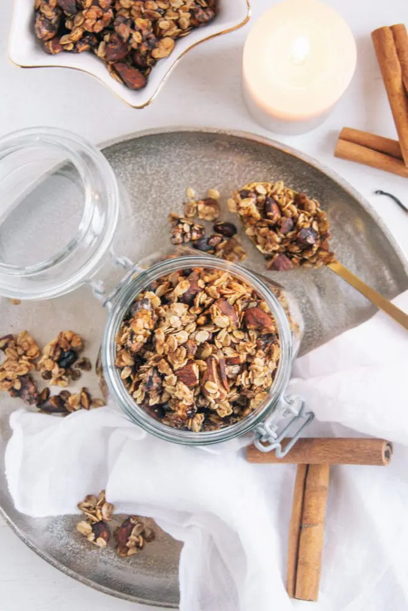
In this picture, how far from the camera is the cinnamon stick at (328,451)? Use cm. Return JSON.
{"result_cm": 46.8}

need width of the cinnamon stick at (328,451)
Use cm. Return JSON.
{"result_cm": 1.3}

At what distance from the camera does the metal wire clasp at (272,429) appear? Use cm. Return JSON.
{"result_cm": 46.7}

